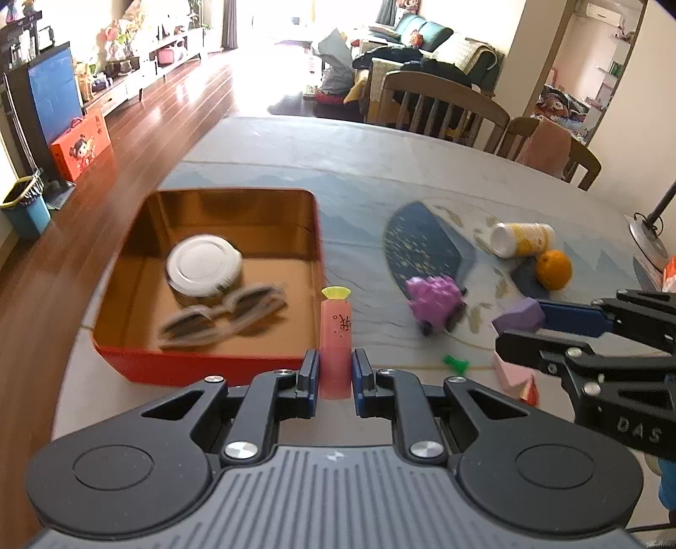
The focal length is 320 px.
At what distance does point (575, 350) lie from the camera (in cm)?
10.9

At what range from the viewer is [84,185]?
142.6 cm

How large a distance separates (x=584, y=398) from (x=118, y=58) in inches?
130.32

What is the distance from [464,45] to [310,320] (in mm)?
2257

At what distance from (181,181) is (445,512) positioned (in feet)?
1.496

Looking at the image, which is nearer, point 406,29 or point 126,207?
point 126,207

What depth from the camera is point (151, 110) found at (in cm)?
210.0

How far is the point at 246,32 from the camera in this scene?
11.191 ft

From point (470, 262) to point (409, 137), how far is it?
31.1 cm

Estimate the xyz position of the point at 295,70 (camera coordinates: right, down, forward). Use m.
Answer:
(-0.392, -2.159, 2.693)

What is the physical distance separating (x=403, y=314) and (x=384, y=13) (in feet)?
15.850

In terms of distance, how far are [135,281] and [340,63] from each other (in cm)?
235.0

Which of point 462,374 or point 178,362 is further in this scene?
point 462,374

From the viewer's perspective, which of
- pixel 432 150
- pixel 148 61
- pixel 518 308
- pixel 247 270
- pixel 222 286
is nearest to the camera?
pixel 518 308

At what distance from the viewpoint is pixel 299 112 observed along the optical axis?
223.3 cm

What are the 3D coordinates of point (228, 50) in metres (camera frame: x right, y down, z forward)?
(-1.515, -3.322, 3.458)

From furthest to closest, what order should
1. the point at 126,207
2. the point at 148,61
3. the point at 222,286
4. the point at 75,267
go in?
the point at 148,61 > the point at 126,207 > the point at 75,267 > the point at 222,286

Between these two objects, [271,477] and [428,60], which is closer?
[271,477]

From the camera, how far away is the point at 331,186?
416 mm

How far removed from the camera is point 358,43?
240.5 centimetres

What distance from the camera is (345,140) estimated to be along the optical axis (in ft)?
1.647

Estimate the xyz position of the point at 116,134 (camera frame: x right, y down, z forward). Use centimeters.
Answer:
(-166.9, -113.1, 180.6)

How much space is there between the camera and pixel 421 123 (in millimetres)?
1001
